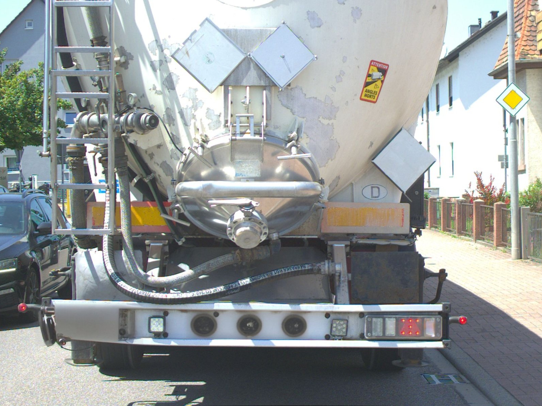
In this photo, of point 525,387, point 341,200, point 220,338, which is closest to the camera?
point 220,338

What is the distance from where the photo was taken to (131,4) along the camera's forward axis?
671 centimetres

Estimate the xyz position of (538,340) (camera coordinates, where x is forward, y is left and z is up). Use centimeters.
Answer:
(1068, -246, -126)

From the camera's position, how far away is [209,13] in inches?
258

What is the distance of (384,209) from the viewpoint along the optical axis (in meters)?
7.24

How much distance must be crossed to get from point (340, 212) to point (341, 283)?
1.73 feet

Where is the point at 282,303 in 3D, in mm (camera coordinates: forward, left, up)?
(6887, -69, -591)

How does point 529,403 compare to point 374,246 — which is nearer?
point 374,246

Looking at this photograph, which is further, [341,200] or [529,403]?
[529,403]

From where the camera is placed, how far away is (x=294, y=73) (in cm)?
646

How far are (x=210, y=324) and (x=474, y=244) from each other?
1773 centimetres

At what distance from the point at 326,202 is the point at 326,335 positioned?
29.6 inches

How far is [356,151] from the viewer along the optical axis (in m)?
6.91

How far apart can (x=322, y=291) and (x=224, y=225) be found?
28.8 inches

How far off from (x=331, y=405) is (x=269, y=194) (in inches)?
60.7

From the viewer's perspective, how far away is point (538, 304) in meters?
13.1

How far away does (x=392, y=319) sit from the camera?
6524 mm

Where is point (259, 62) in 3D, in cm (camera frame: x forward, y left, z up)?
(647, 6, 78)

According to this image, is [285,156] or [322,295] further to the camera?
[322,295]

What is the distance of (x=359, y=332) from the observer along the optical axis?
21.5ft

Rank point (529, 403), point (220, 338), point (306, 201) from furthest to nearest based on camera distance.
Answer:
point (529, 403), point (220, 338), point (306, 201)

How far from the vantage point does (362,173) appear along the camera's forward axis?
710 centimetres

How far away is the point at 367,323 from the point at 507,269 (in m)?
11.2
